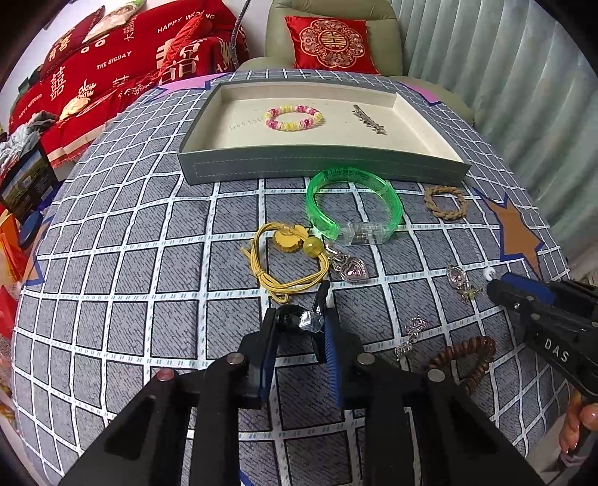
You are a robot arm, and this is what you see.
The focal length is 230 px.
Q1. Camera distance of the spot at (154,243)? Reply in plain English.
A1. I'd say 15.0 cm.

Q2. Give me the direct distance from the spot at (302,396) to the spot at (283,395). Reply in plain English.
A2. Roughly 1.0 cm.

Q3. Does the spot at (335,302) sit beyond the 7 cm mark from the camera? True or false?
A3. true

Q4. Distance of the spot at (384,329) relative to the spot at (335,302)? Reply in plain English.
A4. Close to 3.6 cm.

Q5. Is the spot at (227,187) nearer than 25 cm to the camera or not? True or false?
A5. true

